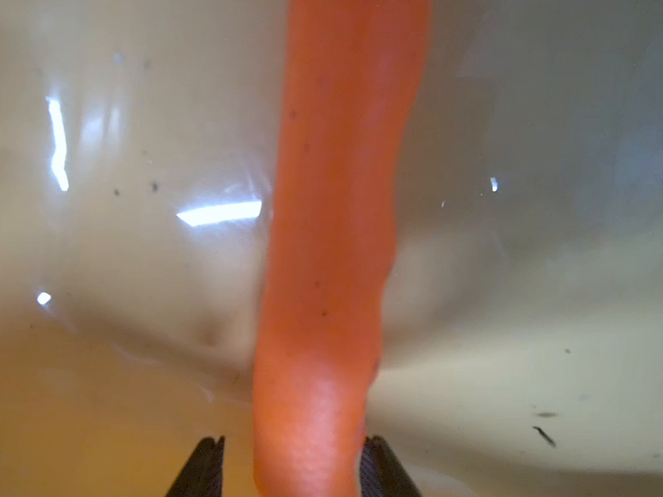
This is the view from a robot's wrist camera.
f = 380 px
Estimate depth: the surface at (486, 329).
9.4 centimetres.

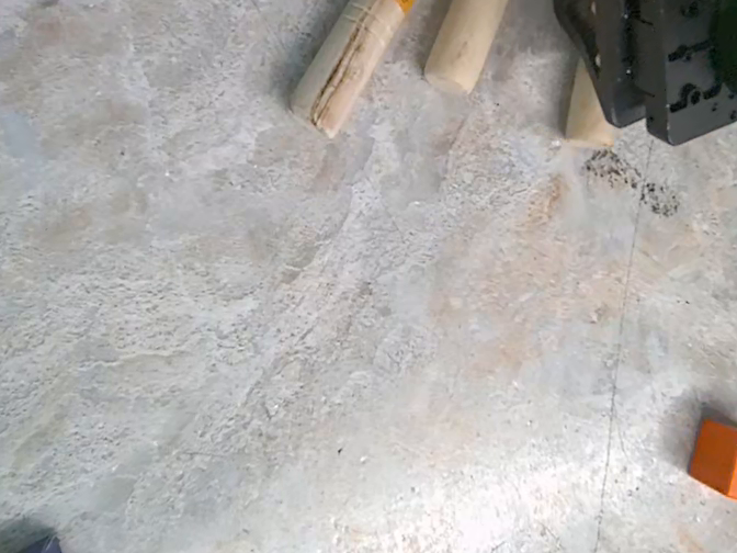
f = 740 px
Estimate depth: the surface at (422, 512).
35.4 centimetres.

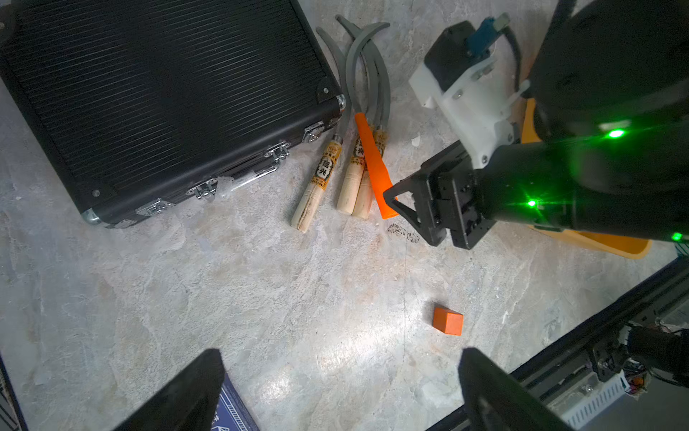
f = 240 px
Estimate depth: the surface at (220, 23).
26.6 centimetres.

